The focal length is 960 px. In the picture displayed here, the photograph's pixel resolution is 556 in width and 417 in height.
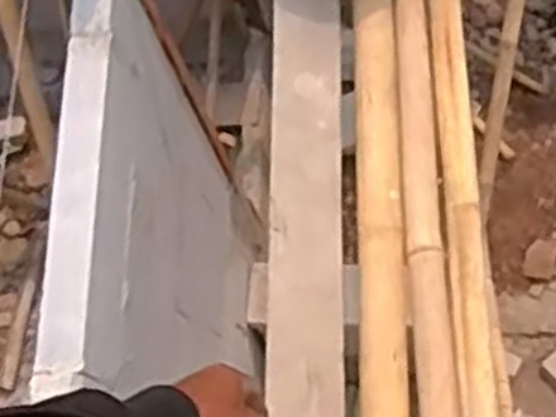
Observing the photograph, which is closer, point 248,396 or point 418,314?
point 248,396

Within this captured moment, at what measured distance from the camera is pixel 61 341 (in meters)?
1.563

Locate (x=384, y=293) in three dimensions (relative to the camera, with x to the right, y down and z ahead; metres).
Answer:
(0.165, 0.131, 1.484)

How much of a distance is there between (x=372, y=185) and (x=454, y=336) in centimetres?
28.2

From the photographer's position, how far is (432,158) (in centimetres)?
157.1

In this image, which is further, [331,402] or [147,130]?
[147,130]

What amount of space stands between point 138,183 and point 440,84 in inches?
25.39

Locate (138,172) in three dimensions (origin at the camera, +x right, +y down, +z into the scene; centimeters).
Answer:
(-26.8, -7.2, 191.3)

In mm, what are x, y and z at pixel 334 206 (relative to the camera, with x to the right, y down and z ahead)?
(89, -3, 1524)

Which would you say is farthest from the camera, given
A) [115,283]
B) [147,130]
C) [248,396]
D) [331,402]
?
[147,130]

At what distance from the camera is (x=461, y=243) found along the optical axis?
148.9cm

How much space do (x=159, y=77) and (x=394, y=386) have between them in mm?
920

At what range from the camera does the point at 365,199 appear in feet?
5.102

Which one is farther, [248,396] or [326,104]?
[326,104]

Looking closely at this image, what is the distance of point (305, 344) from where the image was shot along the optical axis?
1.484 m

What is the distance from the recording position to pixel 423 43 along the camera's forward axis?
1634 mm

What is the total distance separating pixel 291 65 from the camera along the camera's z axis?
162.7 centimetres

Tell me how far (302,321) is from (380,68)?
1.489 feet

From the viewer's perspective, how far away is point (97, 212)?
1.665 metres

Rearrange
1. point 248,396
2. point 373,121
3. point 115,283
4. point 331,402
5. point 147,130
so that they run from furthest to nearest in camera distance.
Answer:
point 147,130
point 115,283
point 373,121
point 331,402
point 248,396

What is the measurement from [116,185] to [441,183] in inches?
23.36

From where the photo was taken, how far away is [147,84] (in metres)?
1.951

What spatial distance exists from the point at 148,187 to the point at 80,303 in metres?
0.438
